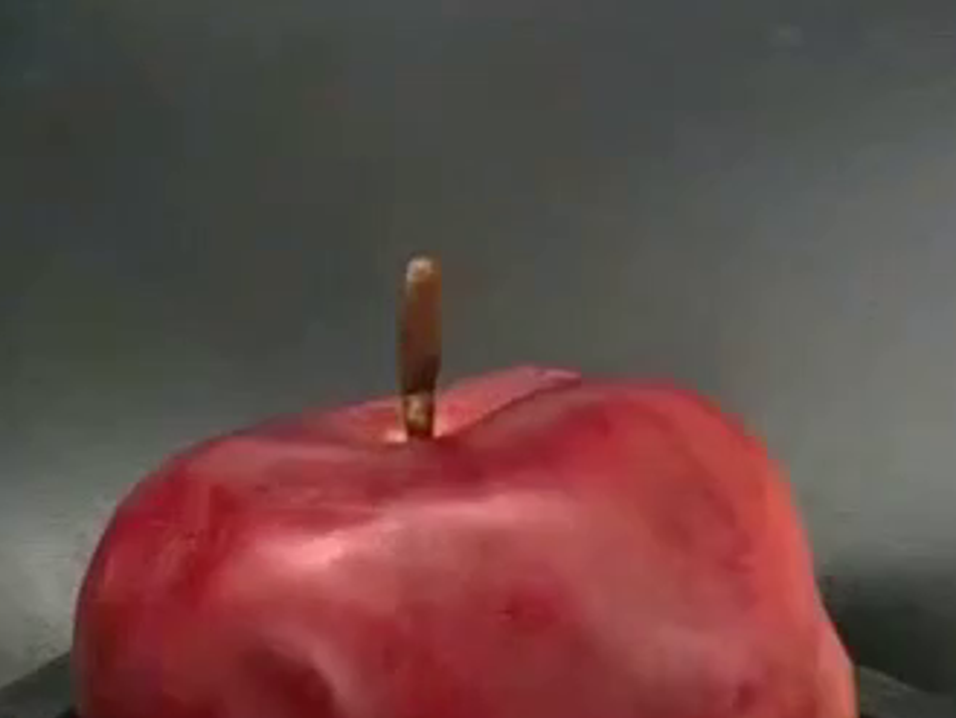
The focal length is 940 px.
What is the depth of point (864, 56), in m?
0.116
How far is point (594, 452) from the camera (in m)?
0.073
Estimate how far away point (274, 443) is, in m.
0.082
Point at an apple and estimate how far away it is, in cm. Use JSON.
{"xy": [469, 713], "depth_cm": 6.7}
